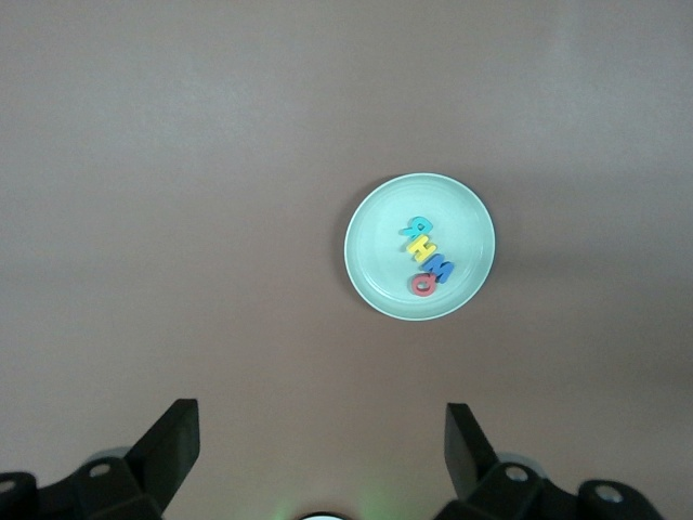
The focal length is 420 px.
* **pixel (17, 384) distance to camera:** 62.2 cm.
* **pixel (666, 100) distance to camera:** 53.5 cm.
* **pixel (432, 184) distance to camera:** 54.6 cm.
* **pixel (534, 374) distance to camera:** 63.7 cm.
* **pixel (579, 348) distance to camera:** 62.7 cm.
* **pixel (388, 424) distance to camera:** 65.5 cm.
